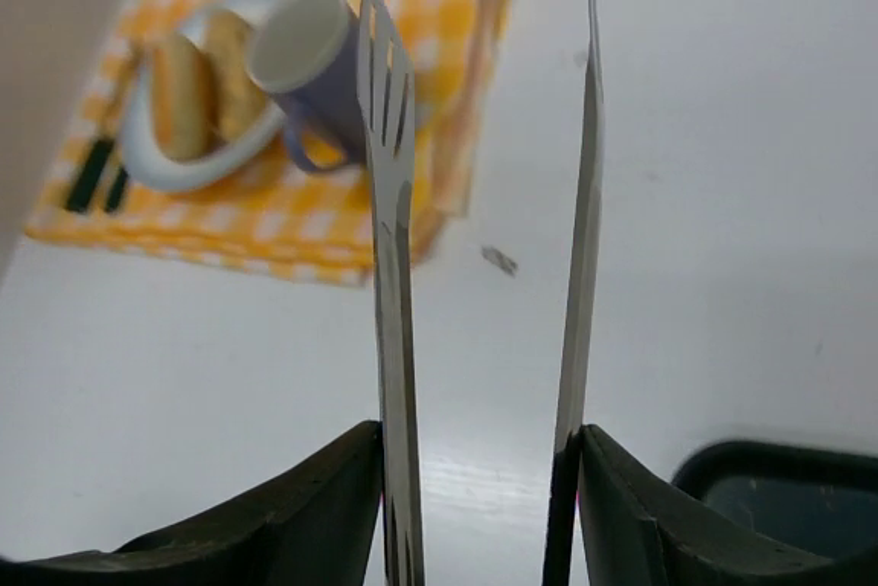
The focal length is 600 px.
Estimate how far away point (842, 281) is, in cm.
33.4
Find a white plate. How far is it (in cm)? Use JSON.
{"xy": [171, 176], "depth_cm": 50.0}
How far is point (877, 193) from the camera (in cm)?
34.2
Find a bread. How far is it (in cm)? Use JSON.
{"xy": [180, 69], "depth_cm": 47.4}
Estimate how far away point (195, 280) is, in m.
0.510
